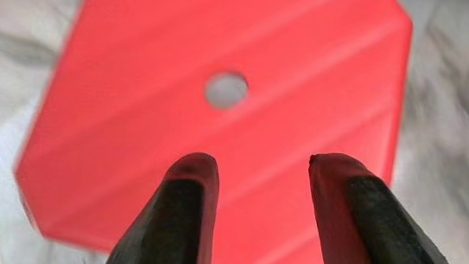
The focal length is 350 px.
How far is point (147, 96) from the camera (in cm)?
26.1
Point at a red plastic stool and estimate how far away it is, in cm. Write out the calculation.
Position in the image: (224, 86)
Edges: (58, 64), (393, 156)
Size in the image = √((393 − 58)² + (156 − 64)²) = 347 px
True size ≈ 26.4 cm
Depth = focal length × true size / size in the image = 350 × 26.4 / 347 = 26.6 cm
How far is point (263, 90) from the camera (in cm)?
26.2
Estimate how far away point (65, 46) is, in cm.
27.4
